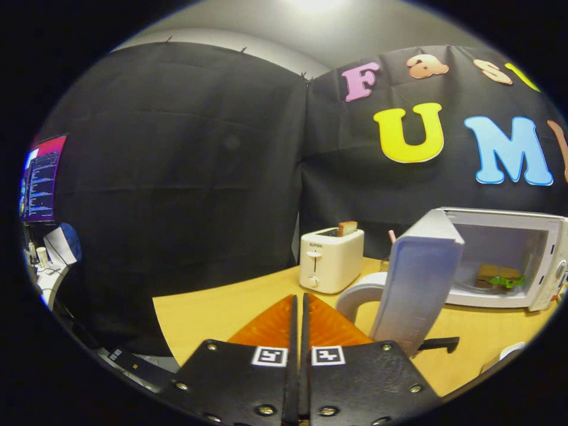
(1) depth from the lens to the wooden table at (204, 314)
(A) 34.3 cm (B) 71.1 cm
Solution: (A) 34.3 cm
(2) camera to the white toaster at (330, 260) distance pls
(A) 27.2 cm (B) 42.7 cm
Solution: (B) 42.7 cm
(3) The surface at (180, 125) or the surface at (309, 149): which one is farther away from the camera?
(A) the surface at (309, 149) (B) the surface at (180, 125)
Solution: (A) the surface at (309, 149)
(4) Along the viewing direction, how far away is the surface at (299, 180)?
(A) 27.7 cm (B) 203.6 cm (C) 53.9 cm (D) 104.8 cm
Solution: (D) 104.8 cm
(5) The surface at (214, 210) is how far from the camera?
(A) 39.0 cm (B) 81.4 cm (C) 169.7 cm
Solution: (B) 81.4 cm
